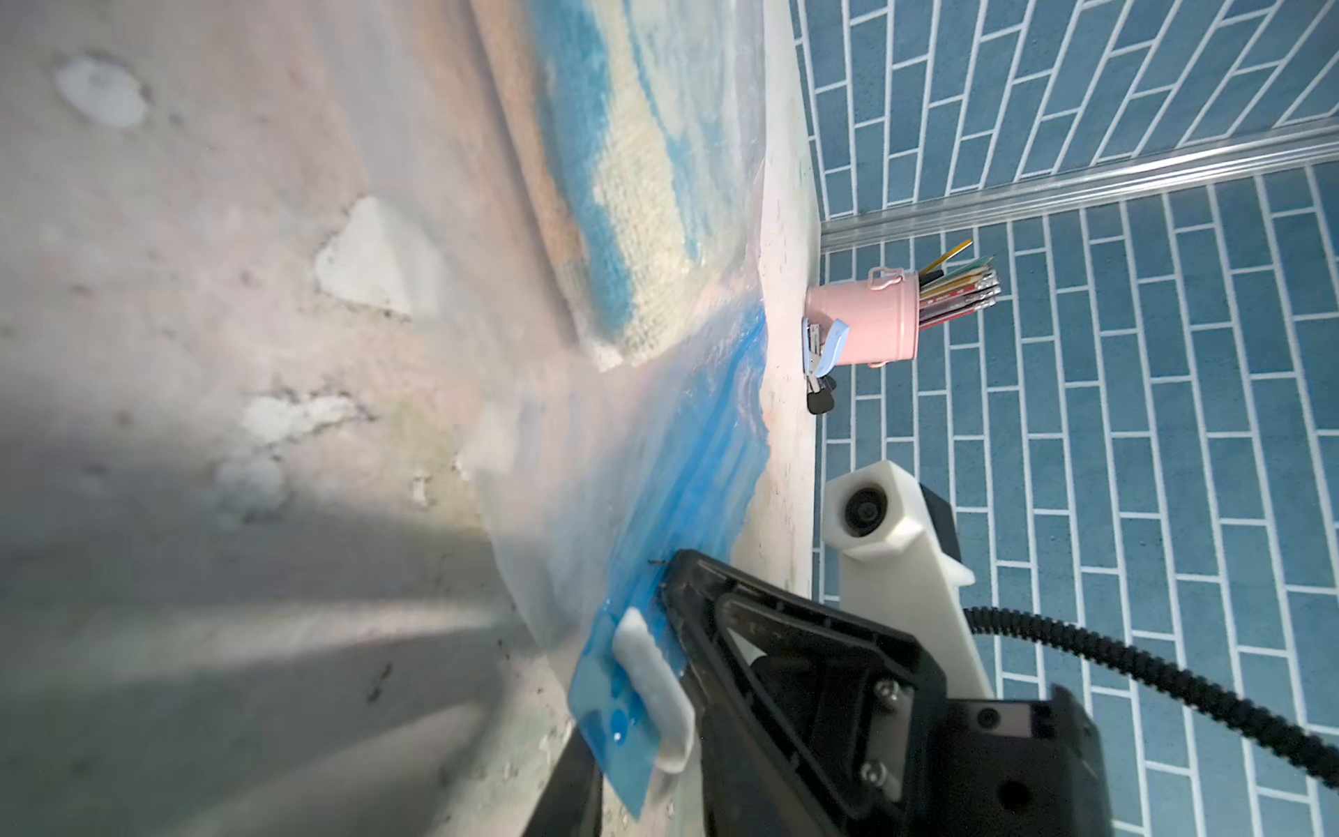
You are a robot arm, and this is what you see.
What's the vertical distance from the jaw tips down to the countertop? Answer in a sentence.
The tool tip's height over the countertop is 3.0 cm.
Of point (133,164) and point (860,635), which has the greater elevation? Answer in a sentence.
The one that's higher is point (860,635).
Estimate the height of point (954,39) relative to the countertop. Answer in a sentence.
Measured up from the countertop, point (954,39) is at 14.6 cm.
